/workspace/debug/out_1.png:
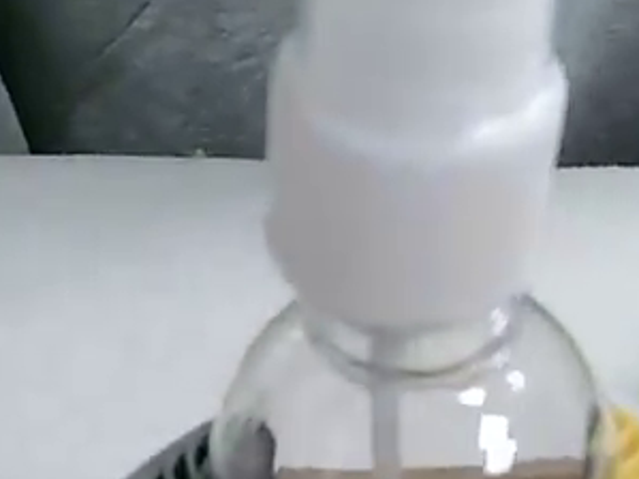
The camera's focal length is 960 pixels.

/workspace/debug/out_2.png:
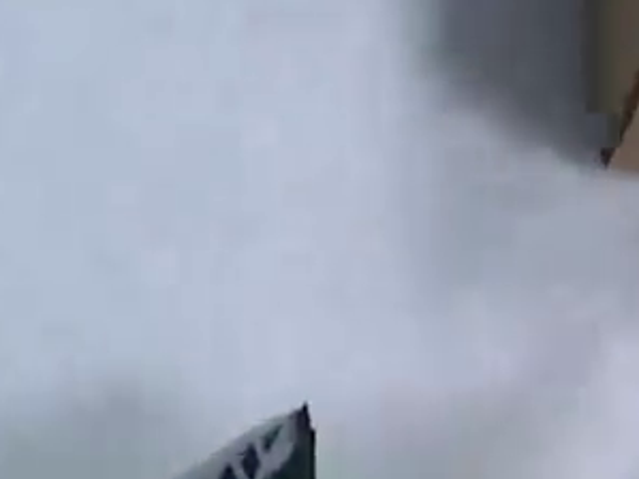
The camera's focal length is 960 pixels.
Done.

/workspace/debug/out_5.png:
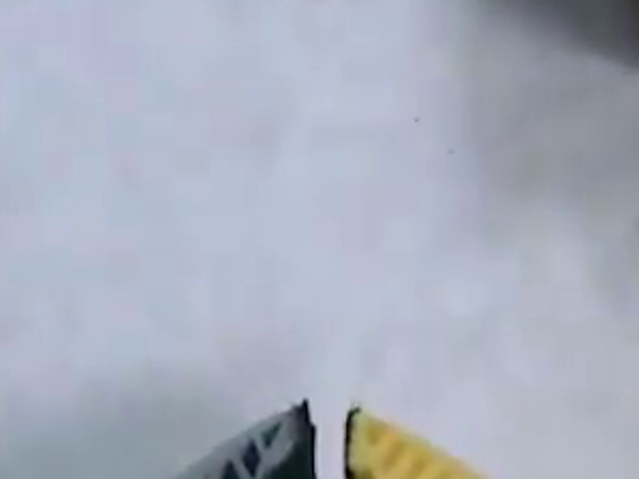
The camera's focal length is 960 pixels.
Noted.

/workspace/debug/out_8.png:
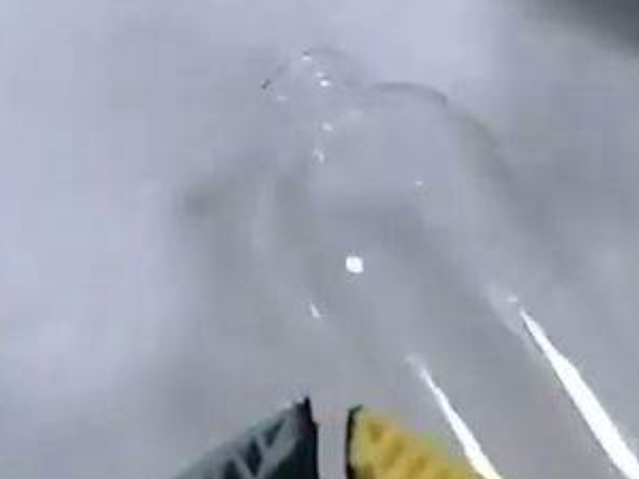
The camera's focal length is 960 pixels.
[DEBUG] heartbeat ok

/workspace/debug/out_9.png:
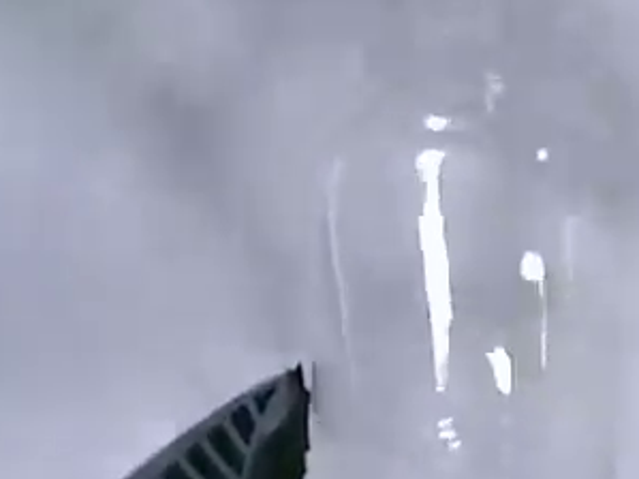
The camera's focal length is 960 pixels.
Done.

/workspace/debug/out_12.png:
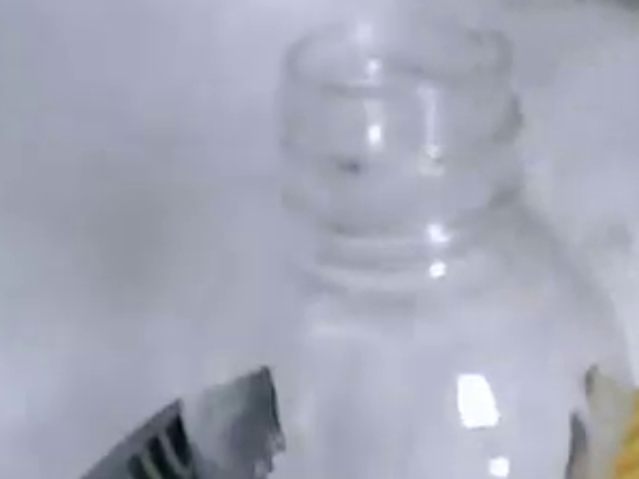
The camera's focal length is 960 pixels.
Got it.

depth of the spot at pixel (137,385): 6.5 inches
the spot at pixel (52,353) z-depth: 6.4 inches
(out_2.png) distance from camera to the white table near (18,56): 7.5 inches
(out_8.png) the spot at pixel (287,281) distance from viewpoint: 6.7 inches
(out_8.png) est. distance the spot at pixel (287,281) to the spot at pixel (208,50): 2.0 inches
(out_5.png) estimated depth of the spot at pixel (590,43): 7.1 inches
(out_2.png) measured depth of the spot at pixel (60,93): 7.4 inches
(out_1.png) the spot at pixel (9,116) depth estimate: 12.8 inches
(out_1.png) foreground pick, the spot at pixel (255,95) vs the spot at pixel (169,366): the spot at pixel (169,366)
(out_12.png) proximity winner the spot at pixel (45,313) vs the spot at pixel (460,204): the spot at pixel (460,204)
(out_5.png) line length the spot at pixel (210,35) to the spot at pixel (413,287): 2.6 inches
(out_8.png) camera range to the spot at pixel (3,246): 7.1 inches
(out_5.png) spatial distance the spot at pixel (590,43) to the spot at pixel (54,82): 4.1 inches
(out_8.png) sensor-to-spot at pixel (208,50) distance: 7.4 inches
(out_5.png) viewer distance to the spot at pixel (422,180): 6.9 inches
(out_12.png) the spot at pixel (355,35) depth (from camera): 5.6 inches
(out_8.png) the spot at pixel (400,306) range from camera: 6.6 inches
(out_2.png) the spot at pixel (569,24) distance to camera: 7.6 inches
